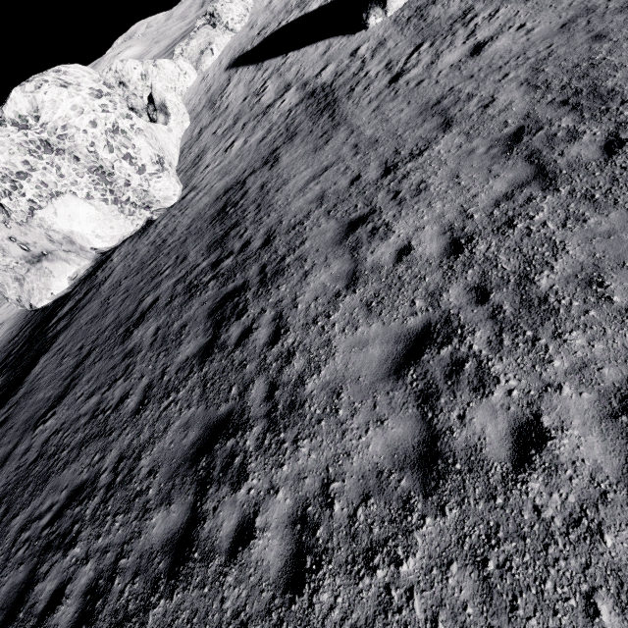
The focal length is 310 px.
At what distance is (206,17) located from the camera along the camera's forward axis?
3139 cm

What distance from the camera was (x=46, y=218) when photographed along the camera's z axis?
1531 cm

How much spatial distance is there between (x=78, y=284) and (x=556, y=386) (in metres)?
24.2

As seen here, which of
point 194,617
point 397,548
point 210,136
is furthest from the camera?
point 210,136

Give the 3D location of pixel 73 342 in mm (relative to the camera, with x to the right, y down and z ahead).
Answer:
(-10345, 1243, 13484)

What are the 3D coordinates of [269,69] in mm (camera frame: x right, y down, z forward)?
(-3270, -17933, 23000)

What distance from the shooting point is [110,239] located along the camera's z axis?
1642 cm

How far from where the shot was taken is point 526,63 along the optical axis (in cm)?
907

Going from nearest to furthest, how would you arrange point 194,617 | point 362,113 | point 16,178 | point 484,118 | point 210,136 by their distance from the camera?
1. point 194,617
2. point 484,118
3. point 362,113
4. point 16,178
5. point 210,136

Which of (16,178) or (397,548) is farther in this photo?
(16,178)

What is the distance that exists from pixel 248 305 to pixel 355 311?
3245 millimetres

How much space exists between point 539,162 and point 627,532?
21.1ft

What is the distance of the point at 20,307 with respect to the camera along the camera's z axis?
19547 mm

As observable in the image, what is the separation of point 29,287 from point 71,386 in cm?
1154

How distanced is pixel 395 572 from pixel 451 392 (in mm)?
2278

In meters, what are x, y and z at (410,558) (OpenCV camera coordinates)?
(1.10, 2.78, 3.56)

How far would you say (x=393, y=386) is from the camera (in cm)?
493

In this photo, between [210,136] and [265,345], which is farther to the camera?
[210,136]

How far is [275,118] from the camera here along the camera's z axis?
17.5 m

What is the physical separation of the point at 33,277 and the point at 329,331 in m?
20.2

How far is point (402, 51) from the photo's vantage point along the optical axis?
14.4 meters

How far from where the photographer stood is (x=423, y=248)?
6.47 m

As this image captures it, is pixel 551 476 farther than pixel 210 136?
No
